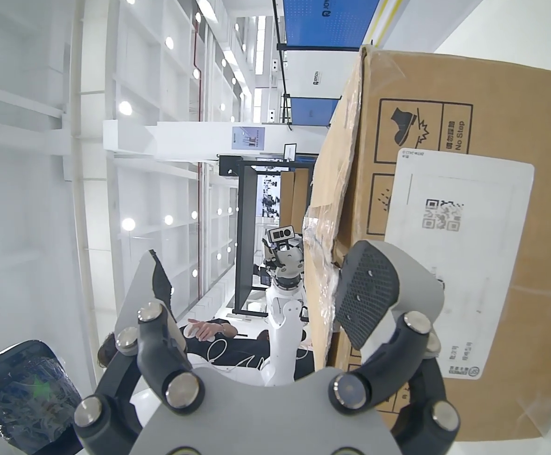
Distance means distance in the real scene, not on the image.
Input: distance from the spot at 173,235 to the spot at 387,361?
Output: 611.1 cm
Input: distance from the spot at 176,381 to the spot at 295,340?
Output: 60.9 cm
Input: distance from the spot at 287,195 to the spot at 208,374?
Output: 101.4 cm
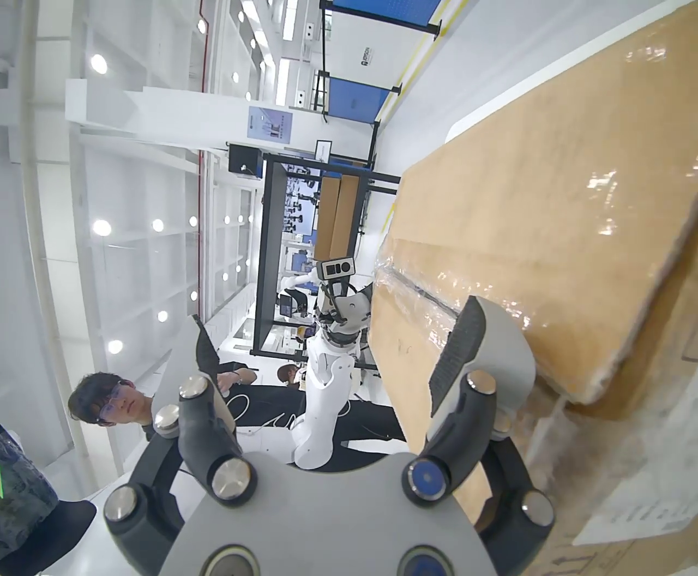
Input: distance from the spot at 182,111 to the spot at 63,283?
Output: 292.4 cm
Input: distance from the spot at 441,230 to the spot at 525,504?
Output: 17.9 cm
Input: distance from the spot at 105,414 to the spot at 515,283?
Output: 129.6 cm
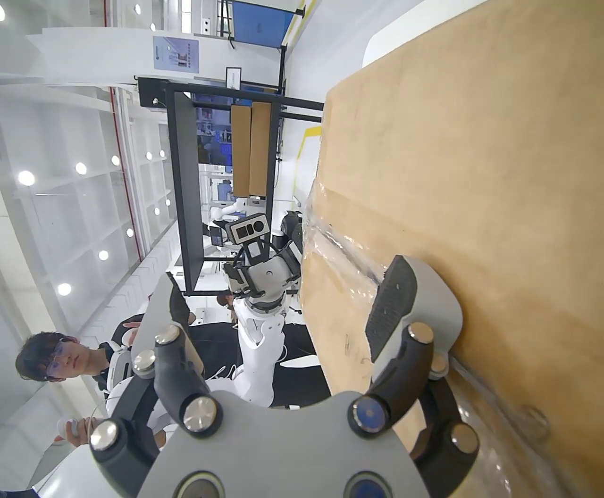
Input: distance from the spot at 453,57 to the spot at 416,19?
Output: 35.1 cm
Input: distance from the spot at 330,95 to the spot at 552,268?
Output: 20.1 cm
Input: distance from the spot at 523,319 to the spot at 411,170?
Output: 7.6 cm
